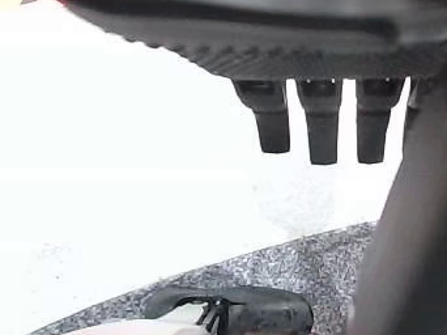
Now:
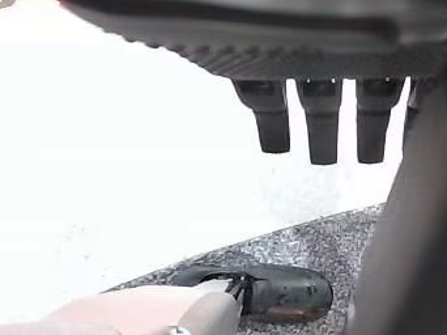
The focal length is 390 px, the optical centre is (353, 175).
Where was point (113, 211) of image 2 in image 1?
[86, 229]
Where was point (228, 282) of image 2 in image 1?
[203, 307]
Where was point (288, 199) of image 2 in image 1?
[269, 218]
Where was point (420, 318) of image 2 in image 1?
on the gripper
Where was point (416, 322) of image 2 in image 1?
on the gripper
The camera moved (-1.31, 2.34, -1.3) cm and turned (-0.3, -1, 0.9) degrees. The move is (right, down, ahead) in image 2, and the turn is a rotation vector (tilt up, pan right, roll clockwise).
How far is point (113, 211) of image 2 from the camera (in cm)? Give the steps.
Same point in image 1: (86, 229)
Lens distortion: small
Corrected for the turn = (86, 229) rotated by (0.3, 1, -0.9) degrees = (97, 230)
Disparity in y = 230 - 211 = 19 px
Pixels from centre = 230 - 175 = 55 px
Depth = (focal length * move down - pixels from centre * move ahead) / disparity = (390 * 2.34 - 55 * (-1.3)) / 19 = (912.6 - (-71.5)) / 19 = 984.1 / 19 = 51.8 cm
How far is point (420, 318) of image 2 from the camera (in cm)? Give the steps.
Same point in image 1: it moves with the camera, so can't triangulate
Depth ≈ 7.9 cm
